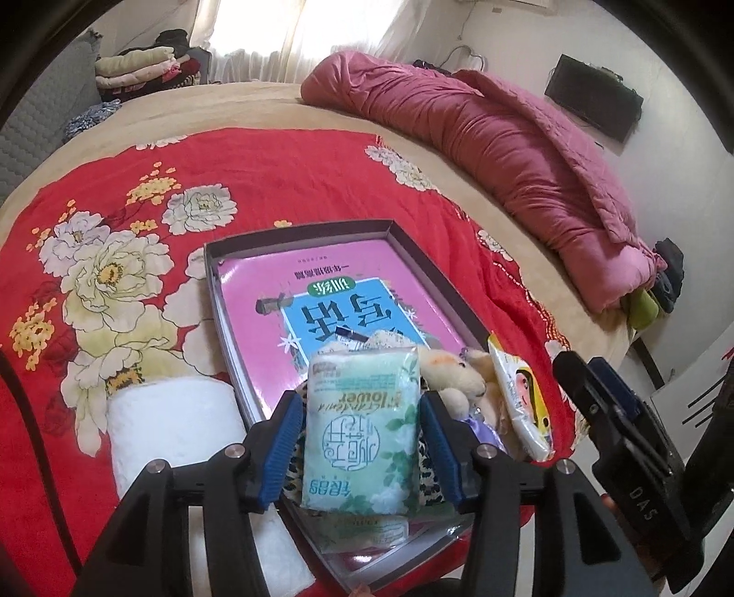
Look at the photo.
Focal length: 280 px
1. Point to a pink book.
(330, 294)
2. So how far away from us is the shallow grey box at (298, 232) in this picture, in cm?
28.4 centimetres
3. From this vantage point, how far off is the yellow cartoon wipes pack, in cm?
17.3 centimetres
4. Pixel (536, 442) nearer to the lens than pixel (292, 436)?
No
